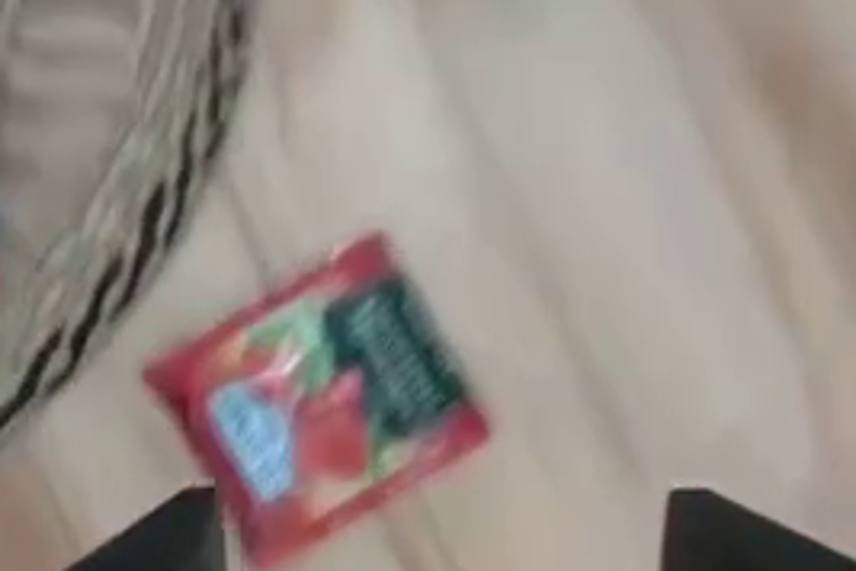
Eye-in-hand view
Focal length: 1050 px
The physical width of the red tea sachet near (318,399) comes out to 7.2 cm.
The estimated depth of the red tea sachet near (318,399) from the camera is 28.4 cm.
